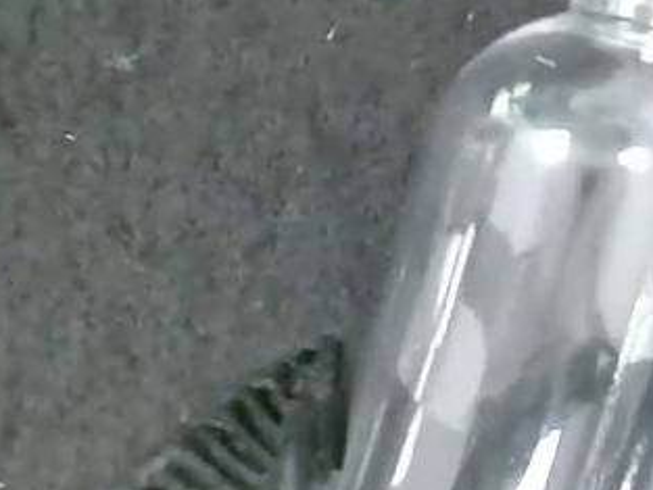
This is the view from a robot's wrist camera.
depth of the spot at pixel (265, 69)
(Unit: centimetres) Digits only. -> 14.3
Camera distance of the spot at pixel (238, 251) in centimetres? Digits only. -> 14.8
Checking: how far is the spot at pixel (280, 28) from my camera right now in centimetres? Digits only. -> 14.2
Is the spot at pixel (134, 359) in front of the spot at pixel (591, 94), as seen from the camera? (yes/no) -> No
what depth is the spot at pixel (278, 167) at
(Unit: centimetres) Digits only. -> 14.4
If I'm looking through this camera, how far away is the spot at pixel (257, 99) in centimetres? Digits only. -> 14.4
